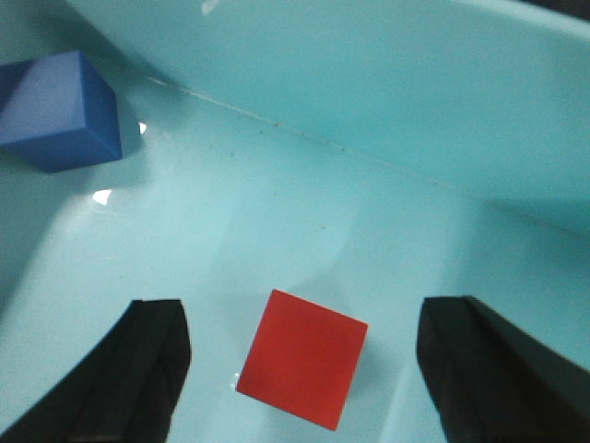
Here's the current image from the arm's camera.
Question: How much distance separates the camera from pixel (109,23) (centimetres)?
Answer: About 19 cm.

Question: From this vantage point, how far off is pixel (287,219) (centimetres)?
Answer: About 21 cm.

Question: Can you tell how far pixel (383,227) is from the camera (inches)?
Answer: About 8 in.

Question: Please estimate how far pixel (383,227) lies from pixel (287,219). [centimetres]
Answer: About 4 cm.

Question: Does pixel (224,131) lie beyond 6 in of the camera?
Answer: Yes.

